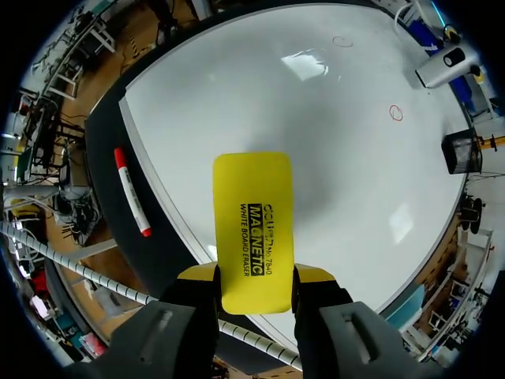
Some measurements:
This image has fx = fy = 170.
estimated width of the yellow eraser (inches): 1.7
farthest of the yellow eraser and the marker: marker
